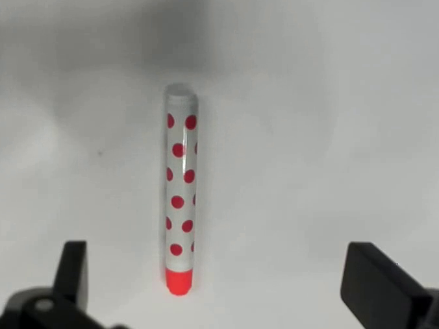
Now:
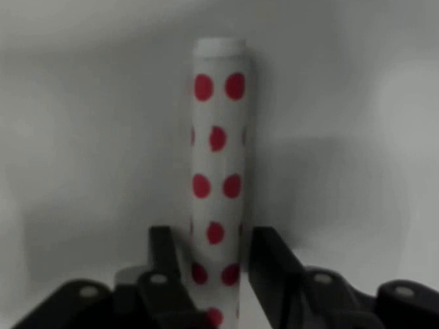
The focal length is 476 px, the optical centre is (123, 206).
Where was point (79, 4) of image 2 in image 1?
[154, 73]
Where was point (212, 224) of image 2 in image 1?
moved
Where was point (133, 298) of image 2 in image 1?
on the gripper
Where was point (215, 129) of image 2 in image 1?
moved
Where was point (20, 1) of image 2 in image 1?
[122, 73]
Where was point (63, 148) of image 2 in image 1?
[144, 152]
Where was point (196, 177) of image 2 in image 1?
moved
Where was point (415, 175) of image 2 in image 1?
[353, 159]
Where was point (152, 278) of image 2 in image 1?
on the gripper
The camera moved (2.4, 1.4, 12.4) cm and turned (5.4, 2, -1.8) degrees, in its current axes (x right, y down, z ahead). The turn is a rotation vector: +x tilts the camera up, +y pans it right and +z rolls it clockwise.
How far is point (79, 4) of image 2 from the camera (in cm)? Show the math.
Same point in image 1: (154, 73)
Lens distortion: small
Corrected for the turn = (154, 73) rotated by (-5.4, -2, 1.8) degrees = (140, 121)
Disparity in y = 121 - 4 = 117 px
Pixels from centre = 121 - 206 = -85 px
Depth = (focal length * move down - pixels from centre * move ahead) / disparity = (476 * 1.4 - (-85) * 12.4) / 117 = (666.4 - (-1054)) / 117 = 1720.4 / 117 = 14.7 cm
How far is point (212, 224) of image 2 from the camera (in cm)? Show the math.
Same point in image 1: it moved, so can't triangulate
Depth ~ 16.0 cm
